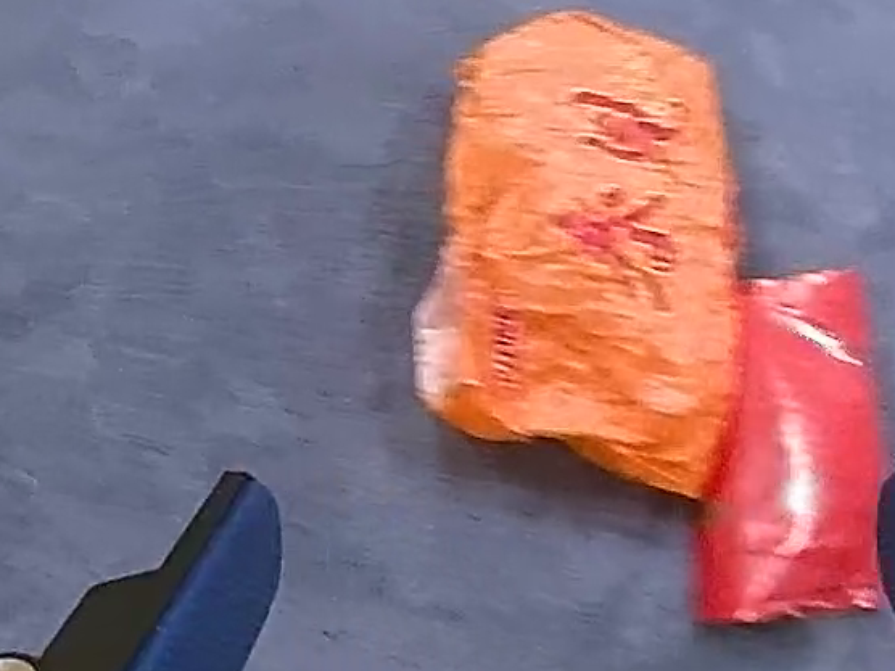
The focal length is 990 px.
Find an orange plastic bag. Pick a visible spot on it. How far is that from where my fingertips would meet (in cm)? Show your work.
Where the fingertips would meet: at (569, 470), depth ≈ 13.1 cm
Orange plastic bag: at (581, 303), depth ≈ 24.6 cm
Ahead = object depth − fingertip depth = 24.6 − 13.1 = 11.5 cm
Right of the fingertips ≈ 0.3 cm
Down from the fingertips ≈ -1.2 cm
Distance = √(ahead² + right² + down²) = √(11.5² + 0.3² + (-1.2)²) = 11.6 cm
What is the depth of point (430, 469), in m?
0.24
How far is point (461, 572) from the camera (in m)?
0.23
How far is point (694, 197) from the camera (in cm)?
27.3
